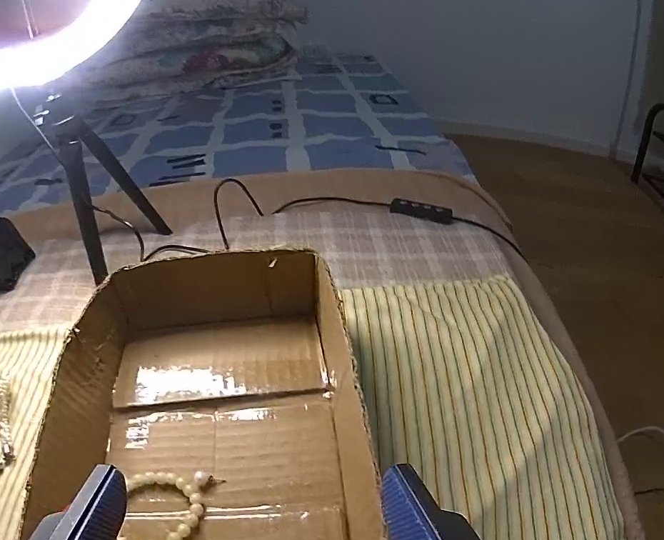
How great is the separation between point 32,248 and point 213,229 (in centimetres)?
24.0

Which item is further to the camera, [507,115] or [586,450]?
[507,115]

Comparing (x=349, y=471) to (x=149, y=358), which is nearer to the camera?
(x=349, y=471)

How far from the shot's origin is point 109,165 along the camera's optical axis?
1.311 ft

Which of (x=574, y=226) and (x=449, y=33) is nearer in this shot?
(x=574, y=226)

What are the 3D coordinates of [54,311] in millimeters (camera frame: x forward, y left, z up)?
(363, 265, -31)

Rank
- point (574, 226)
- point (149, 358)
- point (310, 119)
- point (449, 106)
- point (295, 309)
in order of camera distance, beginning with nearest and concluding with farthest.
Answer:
point (149, 358), point (295, 309), point (310, 119), point (574, 226), point (449, 106)

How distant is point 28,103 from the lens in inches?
12.68

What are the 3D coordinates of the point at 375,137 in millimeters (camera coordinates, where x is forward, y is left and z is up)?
(730, -79, 227)

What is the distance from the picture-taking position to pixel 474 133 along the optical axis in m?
1.660

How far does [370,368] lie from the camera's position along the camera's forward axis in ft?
1.007

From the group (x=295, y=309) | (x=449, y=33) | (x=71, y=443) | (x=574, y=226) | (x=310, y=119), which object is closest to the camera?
(x=71, y=443)

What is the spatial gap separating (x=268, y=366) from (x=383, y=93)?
2.796 ft

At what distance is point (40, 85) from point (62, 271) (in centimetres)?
20.8

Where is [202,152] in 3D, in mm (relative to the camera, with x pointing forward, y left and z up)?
(692, 205, 200)

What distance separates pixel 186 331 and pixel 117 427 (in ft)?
0.317

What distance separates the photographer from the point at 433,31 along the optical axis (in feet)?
4.643

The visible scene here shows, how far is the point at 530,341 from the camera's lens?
12.85 inches

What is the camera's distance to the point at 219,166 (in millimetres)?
635

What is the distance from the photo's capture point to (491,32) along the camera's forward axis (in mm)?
1410

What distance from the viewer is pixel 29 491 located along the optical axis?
16.2cm

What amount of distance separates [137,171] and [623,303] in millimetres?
1093

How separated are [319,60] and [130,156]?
32.52 inches
